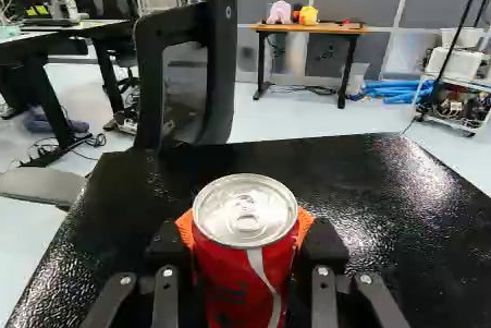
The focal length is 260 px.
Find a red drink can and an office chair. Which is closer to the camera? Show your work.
Red drink can: at (244, 290), depth ≈ 13.6 cm
Office chair: at (200, 58), depth ≈ 53.9 cm
Compare the depths: 13.6 < 53.9
Closer to the camera: red drink can
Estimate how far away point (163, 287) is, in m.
0.118
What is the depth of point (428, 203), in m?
0.287
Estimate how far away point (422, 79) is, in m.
2.202
